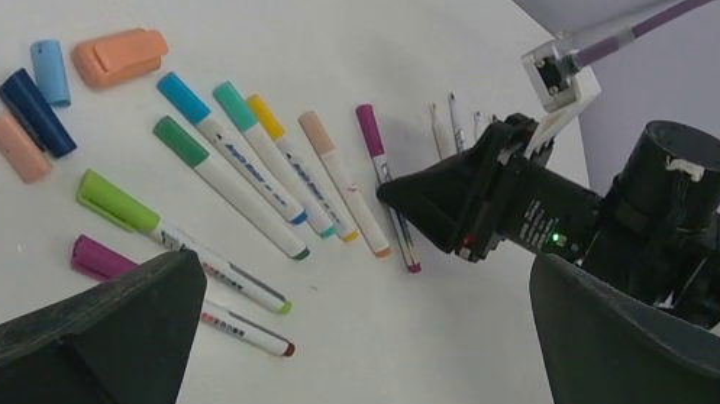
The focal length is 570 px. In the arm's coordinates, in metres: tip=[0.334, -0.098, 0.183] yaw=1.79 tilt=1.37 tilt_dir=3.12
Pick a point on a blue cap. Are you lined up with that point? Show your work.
Blue cap: at (170, 84)
Spot straight below the gripper: (72, 320)
Offset right in the image ≈ 0.022 m
Offset up in the image ≈ 0.132 m
Image right, in the arm's axes = (cos(yaw), sin(yaw)) = (cos(1.79), sin(1.79)) = (-0.217, 0.976)
Image up, in the arm's axes = (-sin(yaw), cos(yaw)) = (-0.976, -0.217)
Move = offset right × image right + offset up × image up = 0.022 × (-0.217, 0.976) + 0.132 × (-0.976, -0.217) = (-0.134, -0.007) m
New position = tip + move = (0.334, -0.098) + (-0.134, -0.007) = (0.200, -0.105) m
Length of the move = √((-0.134)² + (-0.007)²) = 0.134 m
Lined up (within 0.02 m)? 0.134 ≥ 0.02, so no
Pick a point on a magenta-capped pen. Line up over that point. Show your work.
Magenta-capped pen: at (364, 113)
Spot straight below the gripper: (72, 320)
Offset right in the image ≈ 0.185 m
Offset up in the image ≈ 0.186 m
Image right, in the arm's axes = (cos(yaw), sin(yaw)) = (cos(1.79), sin(1.79)) = (-0.217, 0.976)
Image up, in the arm's axes = (-sin(yaw), cos(yaw)) = (-0.976, -0.217)
Move = offset right × image right + offset up × image up = 0.185 × (-0.217, 0.976) + 0.186 × (-0.976, -0.217) = (-0.222, 0.140) m
New position = tip + move = (0.334, -0.098) + (-0.222, 0.140) = (0.112, 0.042) m
Length of the move = √((-0.222)² + 0.140²) = 0.262 m
Lined up before the move (within 0.02 m)? 0.262 ≥ 0.02, so no
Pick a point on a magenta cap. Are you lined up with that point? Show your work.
Magenta cap: at (100, 262)
Spot straight below the gripper: (72, 320)
Offset right in the image ≈ 0.004 m
Offset up in the image ≈ 0.027 m
Image right, in the arm's axes = (cos(yaw), sin(yaw)) = (cos(1.79), sin(1.79)) = (-0.217, 0.976)
Image up, in the arm's axes = (-sin(yaw), cos(yaw)) = (-0.976, -0.217)
Move = offset right × image right + offset up × image up = 0.004 × (-0.217, 0.976) + 0.027 × (-0.976, -0.217) = (-0.027, -0.002) m
New position = tip + move = (0.334, -0.098) + (-0.027, -0.002) = (0.307, -0.100) m
Length of the move = √((-0.027)² + (-0.002)²) = 0.027 m
Lined up (within 0.02 m)? 0.027 ≥ 0.02, so no
